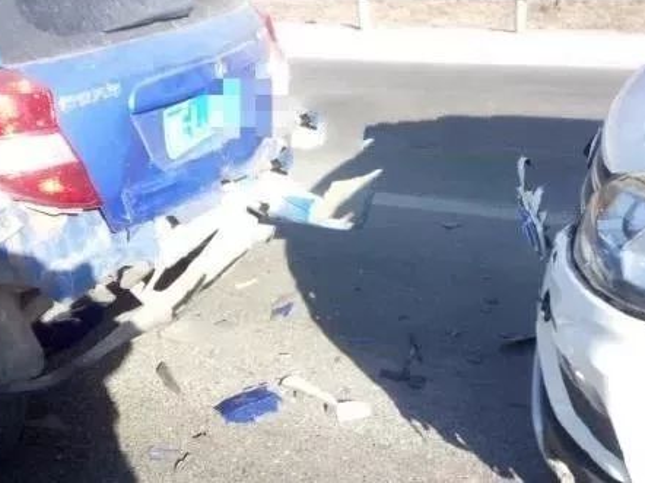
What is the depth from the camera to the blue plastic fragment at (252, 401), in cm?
316.2
